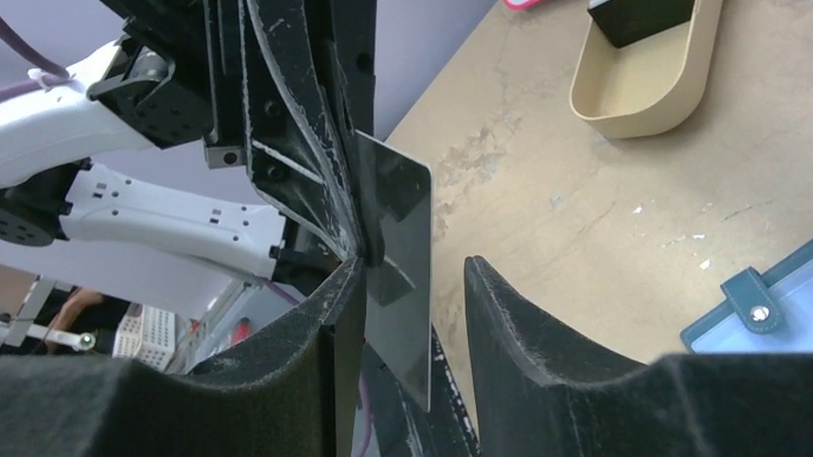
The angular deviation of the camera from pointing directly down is 57 degrees.
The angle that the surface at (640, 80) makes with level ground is 2 degrees.
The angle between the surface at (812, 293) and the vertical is 86 degrees.
